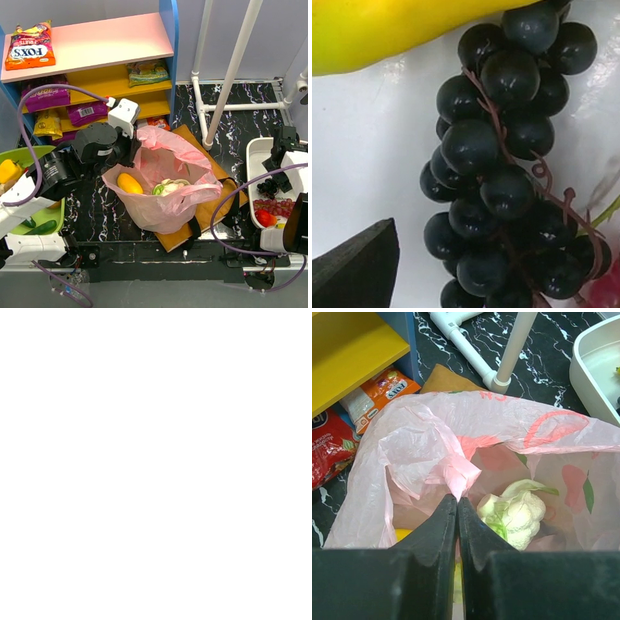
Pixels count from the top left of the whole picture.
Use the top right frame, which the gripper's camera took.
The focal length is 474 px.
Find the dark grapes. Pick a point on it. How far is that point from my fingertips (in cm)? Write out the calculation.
Where the fingertips would meet: pixel (508, 231), depth: about 14.9 cm
Dark grapes: pixel (509, 188), depth: about 14.9 cm
Ahead = object depth - fingertip depth = 14.9 - 14.9 = 0.0 cm
Right of the fingertips: about 0.0 cm
Down from the fingertips: about -1.3 cm
Total distance = sqrt(ahead^2 + right^2 + down^2) = sqrt(0.0^2 + 0.0^2 + (-1.3)^2) = 1.3 cm
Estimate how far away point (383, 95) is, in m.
0.184
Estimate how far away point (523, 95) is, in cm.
14.7
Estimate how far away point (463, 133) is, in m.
0.148
